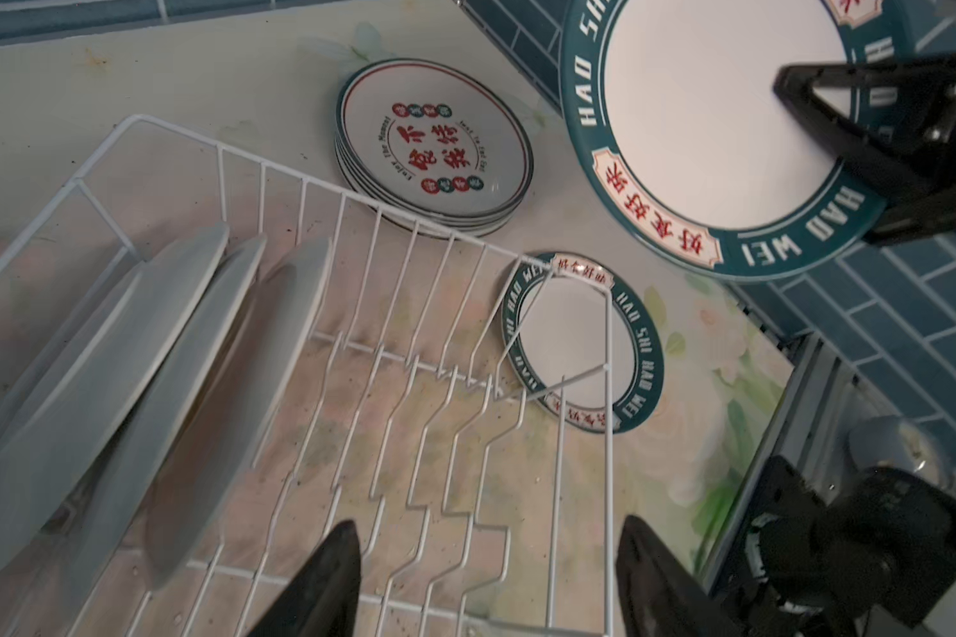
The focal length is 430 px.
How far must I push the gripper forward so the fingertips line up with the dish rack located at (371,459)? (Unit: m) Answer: 0.18 metres
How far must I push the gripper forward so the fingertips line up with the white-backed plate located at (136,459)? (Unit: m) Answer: 0.05 metres
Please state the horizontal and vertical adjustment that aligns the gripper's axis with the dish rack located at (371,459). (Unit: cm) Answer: 8 centimetres to the left; 16 centimetres down
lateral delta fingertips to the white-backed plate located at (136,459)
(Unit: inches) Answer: 5 inches to the left
